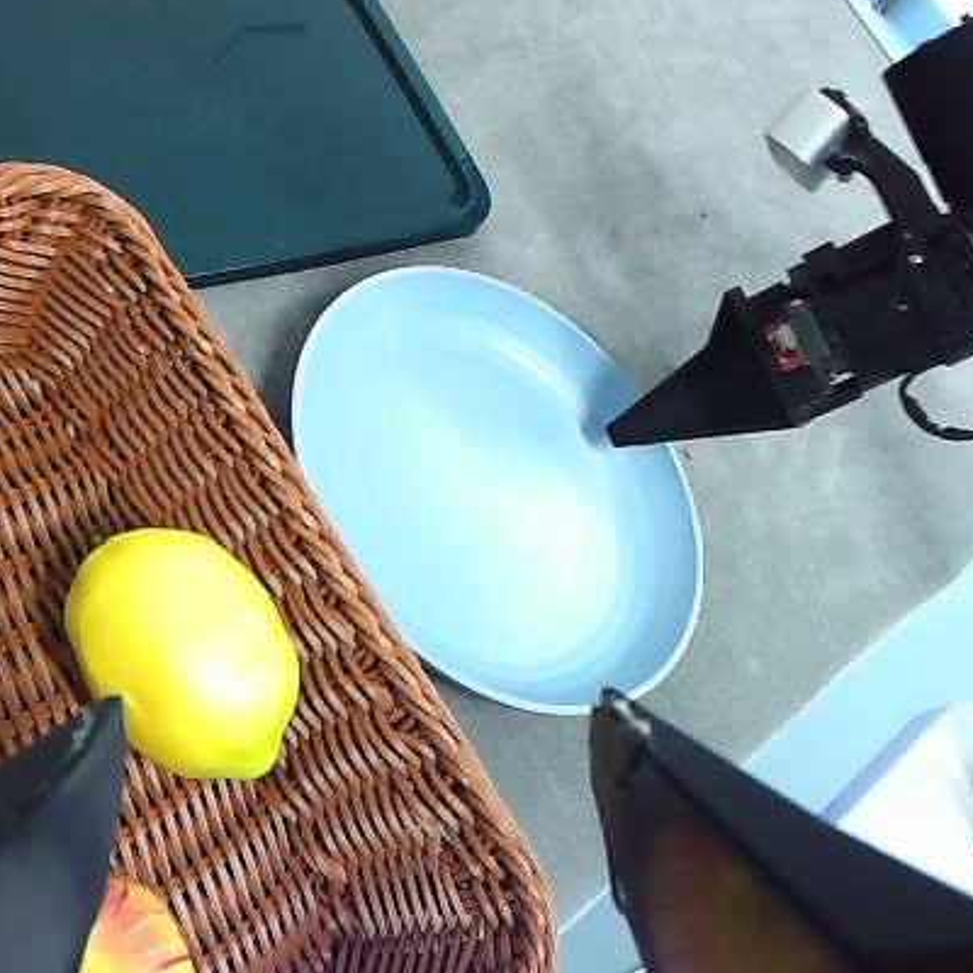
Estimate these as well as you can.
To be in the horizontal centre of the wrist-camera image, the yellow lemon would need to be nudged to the right.
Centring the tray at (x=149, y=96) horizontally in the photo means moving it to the right.
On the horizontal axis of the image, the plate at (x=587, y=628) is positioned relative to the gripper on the right.
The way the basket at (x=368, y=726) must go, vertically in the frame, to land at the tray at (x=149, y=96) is up.
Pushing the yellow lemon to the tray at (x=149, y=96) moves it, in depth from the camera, farther
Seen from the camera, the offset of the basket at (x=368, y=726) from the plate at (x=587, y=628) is 9 cm left, 2 cm down and 13 cm back.
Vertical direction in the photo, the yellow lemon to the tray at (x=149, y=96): up.
